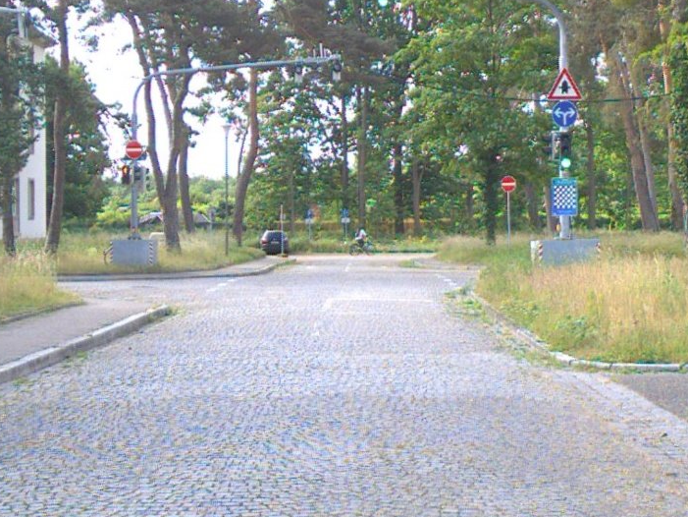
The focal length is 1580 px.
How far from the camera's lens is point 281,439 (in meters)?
11.1

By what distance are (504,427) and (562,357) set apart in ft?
22.8

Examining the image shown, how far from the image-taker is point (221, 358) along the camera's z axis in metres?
18.8

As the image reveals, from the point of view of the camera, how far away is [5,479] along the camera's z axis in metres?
9.86

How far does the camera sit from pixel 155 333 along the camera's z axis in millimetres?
24695

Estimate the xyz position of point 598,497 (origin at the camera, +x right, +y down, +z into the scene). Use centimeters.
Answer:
(145, 130, 905)

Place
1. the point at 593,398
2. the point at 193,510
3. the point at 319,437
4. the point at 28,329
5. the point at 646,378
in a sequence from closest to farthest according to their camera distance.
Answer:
the point at 193,510 < the point at 319,437 < the point at 593,398 < the point at 646,378 < the point at 28,329

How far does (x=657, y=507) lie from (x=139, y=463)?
11.2 ft

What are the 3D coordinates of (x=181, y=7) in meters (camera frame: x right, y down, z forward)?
(-6.04, -8.85, 58.69)

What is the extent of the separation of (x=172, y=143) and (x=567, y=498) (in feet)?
214

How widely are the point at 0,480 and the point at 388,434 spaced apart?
2.89 m

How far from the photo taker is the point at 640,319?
724 inches

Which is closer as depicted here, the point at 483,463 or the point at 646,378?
the point at 483,463

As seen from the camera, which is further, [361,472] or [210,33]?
[210,33]

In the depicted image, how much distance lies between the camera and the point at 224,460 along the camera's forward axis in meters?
10.3

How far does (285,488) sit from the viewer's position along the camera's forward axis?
913 cm

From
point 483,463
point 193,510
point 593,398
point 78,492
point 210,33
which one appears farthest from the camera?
point 210,33

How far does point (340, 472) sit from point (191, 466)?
104cm

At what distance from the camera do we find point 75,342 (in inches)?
809

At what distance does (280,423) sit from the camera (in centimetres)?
1225

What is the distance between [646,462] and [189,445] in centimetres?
315

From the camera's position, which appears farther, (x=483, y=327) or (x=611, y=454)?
(x=483, y=327)

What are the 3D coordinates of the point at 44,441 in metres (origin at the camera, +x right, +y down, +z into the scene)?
(-2.19, 1.27, 11.72)
